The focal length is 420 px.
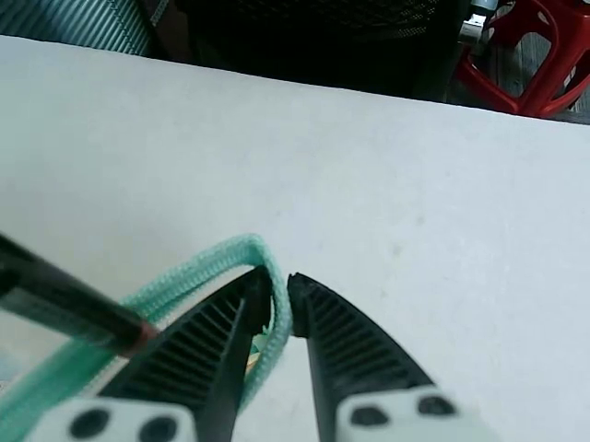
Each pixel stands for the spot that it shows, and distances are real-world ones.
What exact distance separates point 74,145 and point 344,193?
0.714ft

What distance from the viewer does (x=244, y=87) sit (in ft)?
1.128

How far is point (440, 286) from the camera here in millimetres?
295

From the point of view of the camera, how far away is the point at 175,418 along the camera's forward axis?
0.254ft

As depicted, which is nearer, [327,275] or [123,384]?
[123,384]

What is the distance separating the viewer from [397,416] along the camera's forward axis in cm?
7.6

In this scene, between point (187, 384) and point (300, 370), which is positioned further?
point (300, 370)

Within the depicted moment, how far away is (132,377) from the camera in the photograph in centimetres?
9.0

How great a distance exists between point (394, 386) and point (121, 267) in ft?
0.865

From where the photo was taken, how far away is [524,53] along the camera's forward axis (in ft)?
4.225

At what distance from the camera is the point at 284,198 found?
12.44 inches

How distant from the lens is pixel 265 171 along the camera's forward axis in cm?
32.2

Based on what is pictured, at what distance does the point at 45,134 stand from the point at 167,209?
123 millimetres

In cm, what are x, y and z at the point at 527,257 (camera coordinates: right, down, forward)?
(16.9, 3.0, 29.8)

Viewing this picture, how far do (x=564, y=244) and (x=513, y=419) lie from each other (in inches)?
4.95

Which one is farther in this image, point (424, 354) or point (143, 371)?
point (424, 354)

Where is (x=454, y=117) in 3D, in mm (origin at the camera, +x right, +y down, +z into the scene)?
(129, -77, 330)
